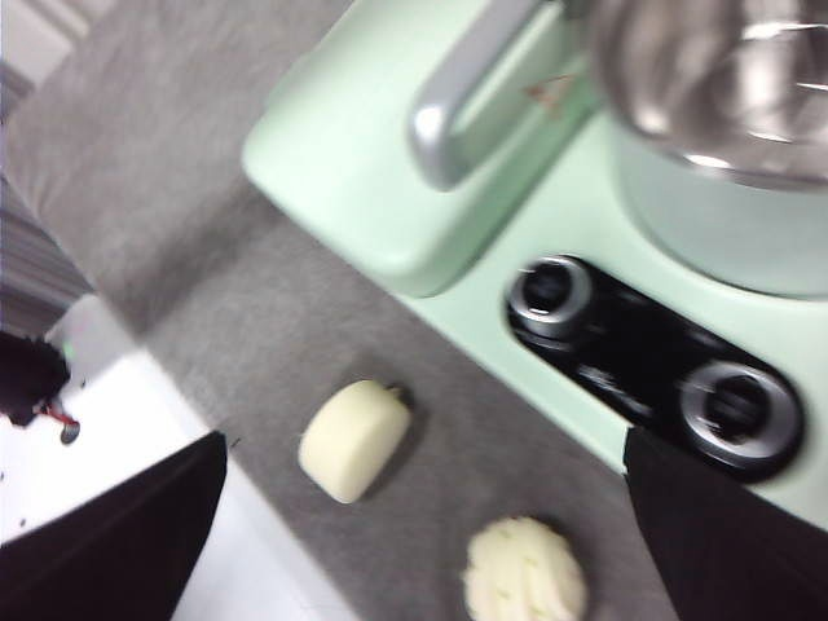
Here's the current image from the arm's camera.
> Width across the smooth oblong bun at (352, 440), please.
0.064 metres or so.
